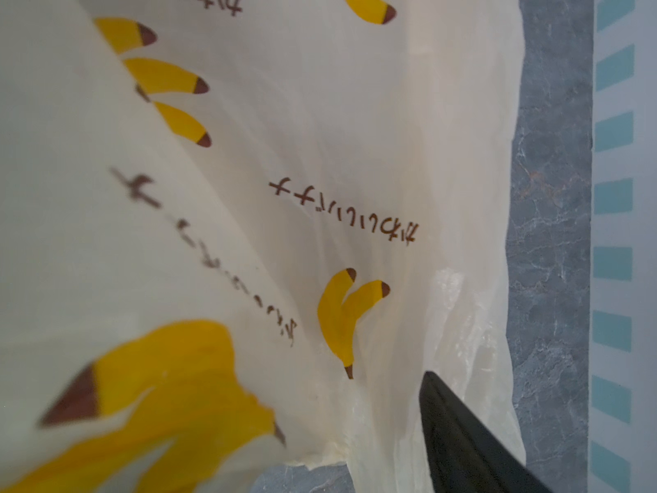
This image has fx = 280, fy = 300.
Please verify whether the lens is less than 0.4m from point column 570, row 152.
yes
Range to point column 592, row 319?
approximately 262mm
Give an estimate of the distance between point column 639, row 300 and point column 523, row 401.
approximately 143mm
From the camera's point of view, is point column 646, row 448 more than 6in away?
yes
